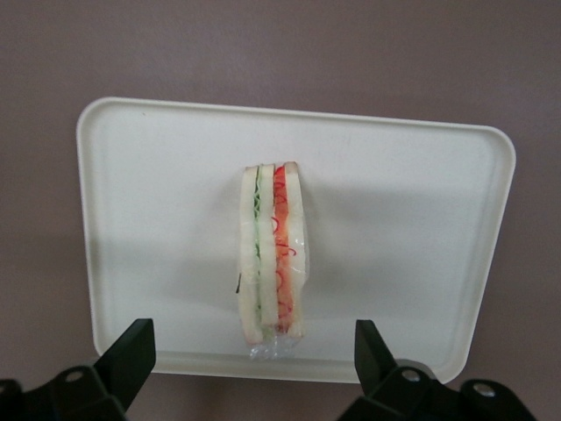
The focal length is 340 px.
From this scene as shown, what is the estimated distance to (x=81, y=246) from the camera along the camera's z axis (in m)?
0.323

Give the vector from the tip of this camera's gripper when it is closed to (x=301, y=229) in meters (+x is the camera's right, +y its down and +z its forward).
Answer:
(0.026, -0.042, 0.090)

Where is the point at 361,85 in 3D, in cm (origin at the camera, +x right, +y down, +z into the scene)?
(6.6, -11.0, 28.7)

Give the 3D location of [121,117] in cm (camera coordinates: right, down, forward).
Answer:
(-13.9, -8.3, 29.1)

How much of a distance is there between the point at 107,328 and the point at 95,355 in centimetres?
4.0

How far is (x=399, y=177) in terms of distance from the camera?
1.004 ft

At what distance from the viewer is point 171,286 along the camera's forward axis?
1.090ft

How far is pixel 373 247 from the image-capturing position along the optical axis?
323 millimetres

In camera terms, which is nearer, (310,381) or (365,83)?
(365,83)

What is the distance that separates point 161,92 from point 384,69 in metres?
0.189

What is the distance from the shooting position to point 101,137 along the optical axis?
0.966 feet

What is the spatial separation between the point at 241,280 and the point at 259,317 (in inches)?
1.27

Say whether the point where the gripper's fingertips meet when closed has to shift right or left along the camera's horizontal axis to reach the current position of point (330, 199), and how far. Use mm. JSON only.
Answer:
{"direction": "right", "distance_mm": 56}

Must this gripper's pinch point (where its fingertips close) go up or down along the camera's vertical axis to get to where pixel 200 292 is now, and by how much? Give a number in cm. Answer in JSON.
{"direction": "down", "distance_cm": 2.4}

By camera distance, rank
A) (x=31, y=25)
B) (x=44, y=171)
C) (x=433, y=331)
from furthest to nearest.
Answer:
(x=433, y=331)
(x=44, y=171)
(x=31, y=25)

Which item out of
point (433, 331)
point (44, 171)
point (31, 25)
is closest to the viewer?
point (31, 25)

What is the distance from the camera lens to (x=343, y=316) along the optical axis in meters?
0.342

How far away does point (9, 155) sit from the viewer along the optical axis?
300 millimetres

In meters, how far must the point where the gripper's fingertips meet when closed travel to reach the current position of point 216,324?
0.197

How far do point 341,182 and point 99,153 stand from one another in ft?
0.709

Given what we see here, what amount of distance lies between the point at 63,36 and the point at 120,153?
0.330ft

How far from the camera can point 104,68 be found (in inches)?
11.12

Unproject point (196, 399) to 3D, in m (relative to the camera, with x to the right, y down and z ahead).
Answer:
(-0.094, 0.201, 0.369)

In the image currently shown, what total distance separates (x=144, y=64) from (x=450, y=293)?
351 mm

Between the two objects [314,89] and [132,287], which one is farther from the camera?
[132,287]

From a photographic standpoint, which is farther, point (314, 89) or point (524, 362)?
point (524, 362)

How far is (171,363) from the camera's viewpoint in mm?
352
